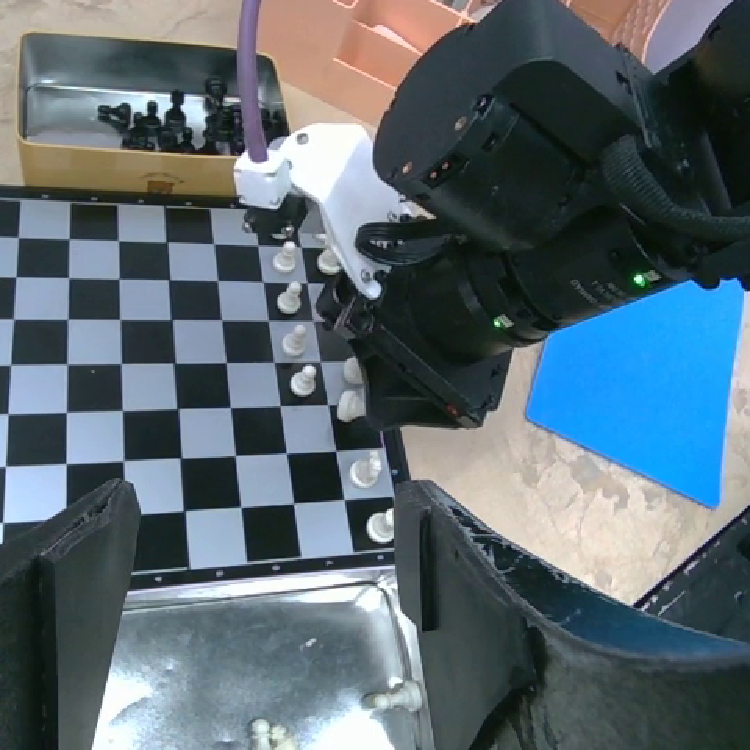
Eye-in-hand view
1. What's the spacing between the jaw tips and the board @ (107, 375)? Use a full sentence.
The board lies roughly 11 inches from the fingertips.
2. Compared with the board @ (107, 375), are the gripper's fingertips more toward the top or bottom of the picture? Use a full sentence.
The gripper's fingertips are nearer the bottom of the picture than the board @ (107, 375).
